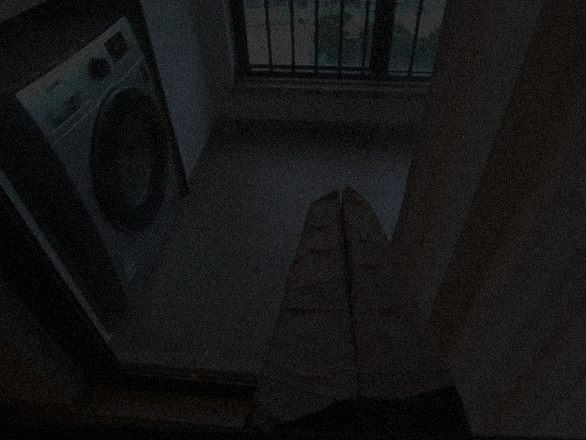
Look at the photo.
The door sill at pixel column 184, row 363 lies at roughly 1.17 m from the camera.
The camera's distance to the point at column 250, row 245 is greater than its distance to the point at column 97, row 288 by 0.28 m.
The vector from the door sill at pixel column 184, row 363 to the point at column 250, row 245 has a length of 0.48 m.
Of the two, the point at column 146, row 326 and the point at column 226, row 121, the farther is the point at column 226, row 121.
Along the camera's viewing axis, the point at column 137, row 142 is 1.23 m out.
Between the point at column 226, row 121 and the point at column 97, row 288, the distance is 1.06 m.
